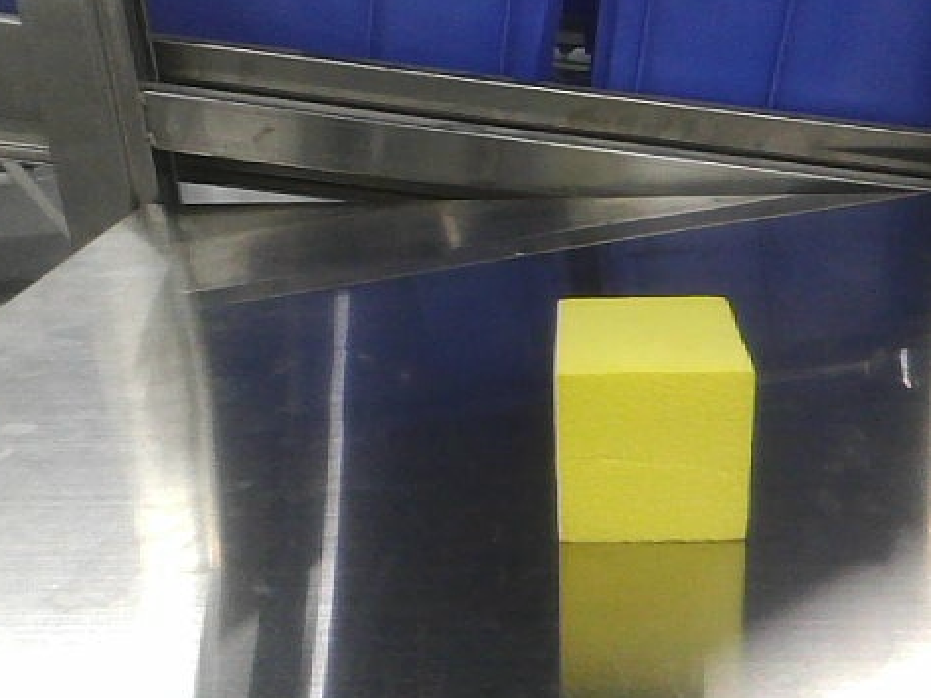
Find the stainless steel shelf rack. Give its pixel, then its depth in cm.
(91, 159), 65.6 cm
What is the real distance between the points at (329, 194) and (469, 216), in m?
0.135
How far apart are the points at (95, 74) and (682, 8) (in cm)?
40.2
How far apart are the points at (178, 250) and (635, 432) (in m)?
0.507
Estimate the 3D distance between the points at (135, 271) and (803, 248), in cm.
49.6
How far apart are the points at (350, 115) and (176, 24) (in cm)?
17.1
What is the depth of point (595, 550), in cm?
30.8
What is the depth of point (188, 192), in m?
0.711
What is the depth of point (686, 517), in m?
0.303
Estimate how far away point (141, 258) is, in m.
0.682
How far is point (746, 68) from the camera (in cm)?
72.2
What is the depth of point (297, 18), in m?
0.728
